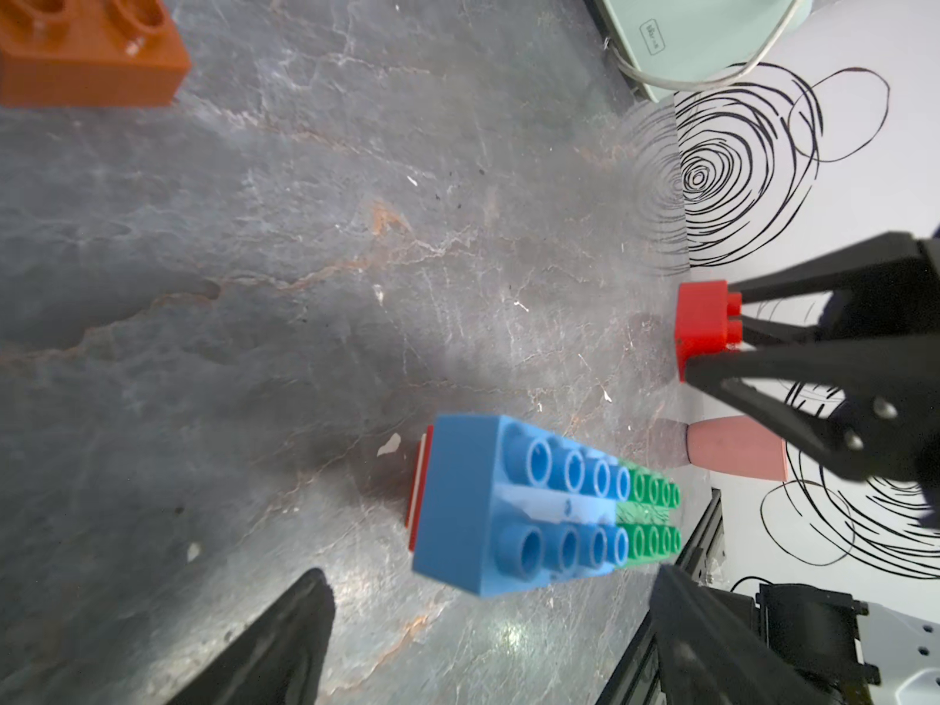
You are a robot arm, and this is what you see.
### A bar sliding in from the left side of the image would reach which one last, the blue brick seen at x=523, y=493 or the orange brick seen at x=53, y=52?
The blue brick.

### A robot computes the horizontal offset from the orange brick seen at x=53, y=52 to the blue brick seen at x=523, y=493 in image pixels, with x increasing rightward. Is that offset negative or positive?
Positive.

